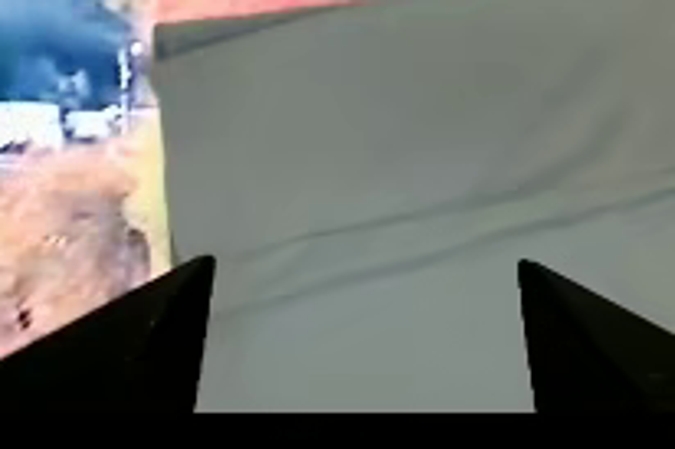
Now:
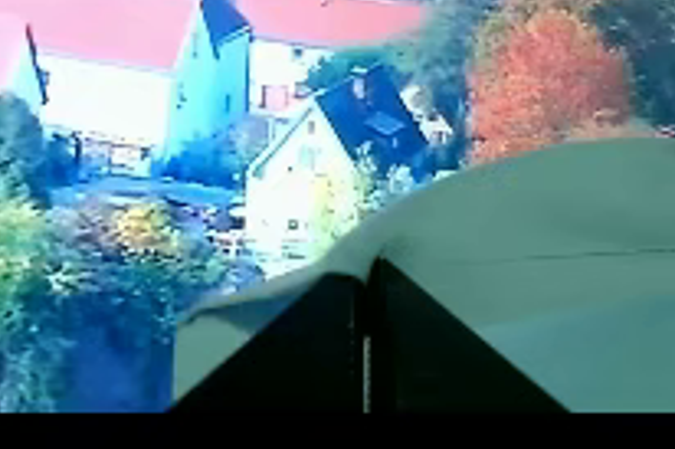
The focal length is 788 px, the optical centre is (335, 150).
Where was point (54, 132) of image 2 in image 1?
out of view
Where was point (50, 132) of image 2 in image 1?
out of view
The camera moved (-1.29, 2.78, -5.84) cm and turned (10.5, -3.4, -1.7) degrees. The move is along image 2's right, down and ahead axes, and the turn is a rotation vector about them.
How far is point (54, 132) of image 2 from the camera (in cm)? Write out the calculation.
Match in image 1: out of view, so can't triangulate
Depth ≈ 29.1 cm
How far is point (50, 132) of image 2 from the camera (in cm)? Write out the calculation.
Match in image 1: out of view, so can't triangulate
Depth ≈ 29.1 cm
